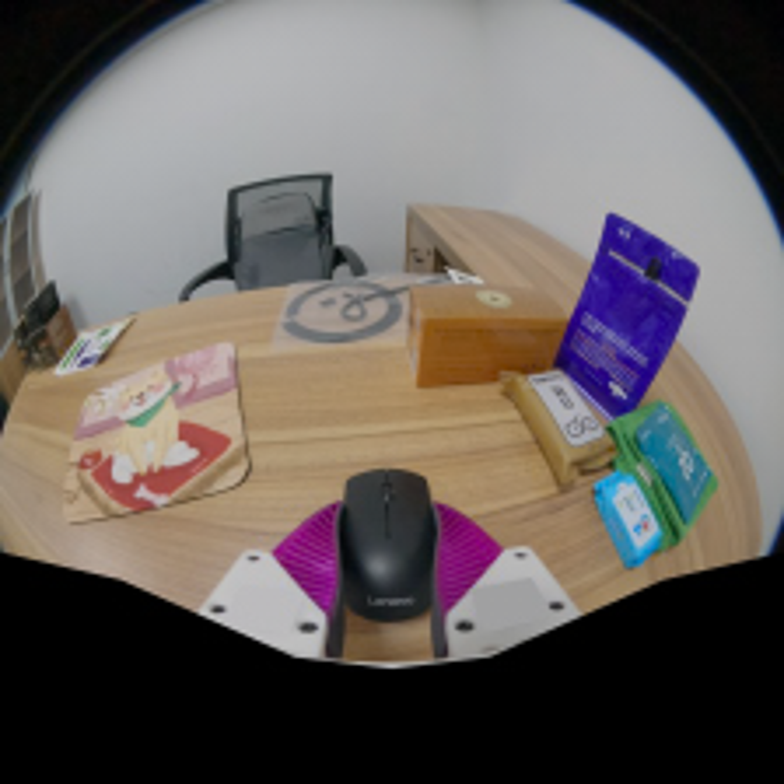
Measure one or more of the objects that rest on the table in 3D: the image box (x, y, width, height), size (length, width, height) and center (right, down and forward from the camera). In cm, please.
brown clay package: [500, 371, 116, 119], [11.6, 6.7, 3.4], [14.6, 2.6, 24.6] cm

